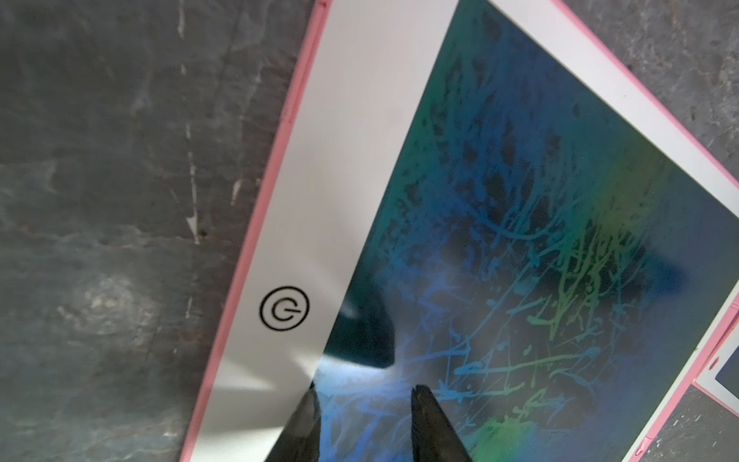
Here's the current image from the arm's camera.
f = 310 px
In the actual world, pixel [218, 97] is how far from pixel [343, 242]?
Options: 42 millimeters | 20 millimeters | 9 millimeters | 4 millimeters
42 millimeters
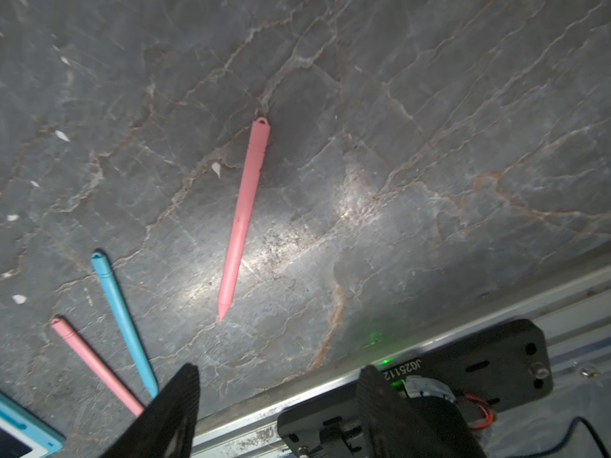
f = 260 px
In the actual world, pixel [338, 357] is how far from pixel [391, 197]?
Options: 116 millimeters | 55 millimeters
116 millimeters
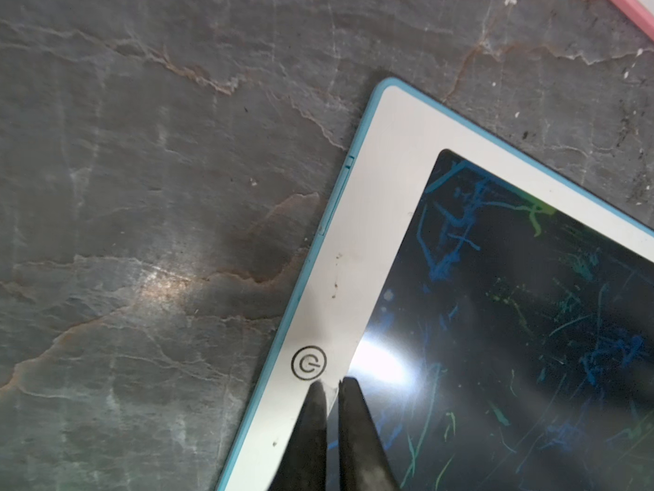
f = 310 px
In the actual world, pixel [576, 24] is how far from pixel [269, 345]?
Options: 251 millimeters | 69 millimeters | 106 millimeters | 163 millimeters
163 millimeters
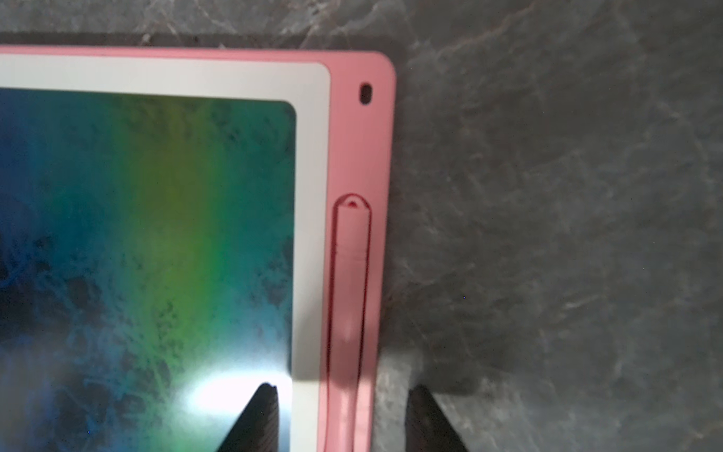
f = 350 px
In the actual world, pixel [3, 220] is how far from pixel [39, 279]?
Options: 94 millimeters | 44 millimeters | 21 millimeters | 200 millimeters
21 millimeters
